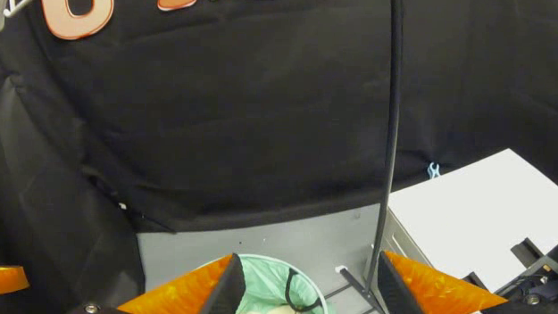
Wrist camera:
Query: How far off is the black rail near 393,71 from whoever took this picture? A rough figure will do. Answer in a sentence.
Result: The black rail near 393,71 has a depth from the camera of 44 cm.
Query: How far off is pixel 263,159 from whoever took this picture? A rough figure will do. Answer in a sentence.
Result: Pixel 263,159 has a depth from the camera of 118 cm.
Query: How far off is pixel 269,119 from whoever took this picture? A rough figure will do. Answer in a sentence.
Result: Pixel 269,119 has a depth from the camera of 106 cm.
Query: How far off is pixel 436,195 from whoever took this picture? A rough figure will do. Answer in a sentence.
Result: Pixel 436,195 has a depth from the camera of 70 cm.
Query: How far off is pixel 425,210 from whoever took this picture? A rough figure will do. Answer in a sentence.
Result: Pixel 425,210 has a depth from the camera of 67 cm.
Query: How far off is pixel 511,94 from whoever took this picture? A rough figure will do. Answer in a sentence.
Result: Pixel 511,94 has a depth from the camera of 92 cm.
